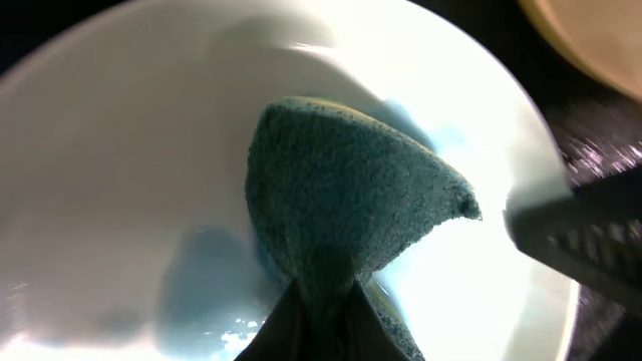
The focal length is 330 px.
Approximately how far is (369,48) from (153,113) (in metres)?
0.062

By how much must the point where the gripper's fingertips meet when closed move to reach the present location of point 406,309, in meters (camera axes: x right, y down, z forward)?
(0.030, 0.011, 0.019)

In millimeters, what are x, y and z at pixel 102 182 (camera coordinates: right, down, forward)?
(-61, 0, 89)

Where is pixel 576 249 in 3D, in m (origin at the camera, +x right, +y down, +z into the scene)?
(0.076, 0.020, 0.097)

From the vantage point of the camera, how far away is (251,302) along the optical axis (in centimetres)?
10.4

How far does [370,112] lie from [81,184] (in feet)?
0.278

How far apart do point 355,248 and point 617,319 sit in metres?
0.141

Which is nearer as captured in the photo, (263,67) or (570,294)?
(263,67)

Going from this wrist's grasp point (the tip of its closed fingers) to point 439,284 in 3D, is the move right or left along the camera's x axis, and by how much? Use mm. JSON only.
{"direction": "right", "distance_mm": 42}

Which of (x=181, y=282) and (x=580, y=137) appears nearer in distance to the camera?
(x=181, y=282)

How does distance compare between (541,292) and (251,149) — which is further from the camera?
(541,292)

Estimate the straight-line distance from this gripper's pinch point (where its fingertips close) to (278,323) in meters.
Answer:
0.030

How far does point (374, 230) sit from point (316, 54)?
0.052 meters

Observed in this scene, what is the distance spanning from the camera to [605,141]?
13.2cm

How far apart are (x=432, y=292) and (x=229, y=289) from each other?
0.227 ft

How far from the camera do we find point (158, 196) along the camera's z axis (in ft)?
0.303

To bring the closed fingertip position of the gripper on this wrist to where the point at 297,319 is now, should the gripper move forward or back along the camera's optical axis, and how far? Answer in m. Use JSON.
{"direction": "back", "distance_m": 0.026}

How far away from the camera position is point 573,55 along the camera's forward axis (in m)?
0.117

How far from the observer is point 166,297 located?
0.097 m

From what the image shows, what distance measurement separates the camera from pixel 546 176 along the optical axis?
0.105 metres

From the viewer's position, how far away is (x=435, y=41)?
0.088 metres

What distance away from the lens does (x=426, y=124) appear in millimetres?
103

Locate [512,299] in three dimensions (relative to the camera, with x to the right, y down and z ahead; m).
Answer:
(0.069, 0.043, 0.118)

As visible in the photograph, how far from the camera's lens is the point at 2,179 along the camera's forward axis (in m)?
0.082

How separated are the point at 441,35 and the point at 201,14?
2.50 inches
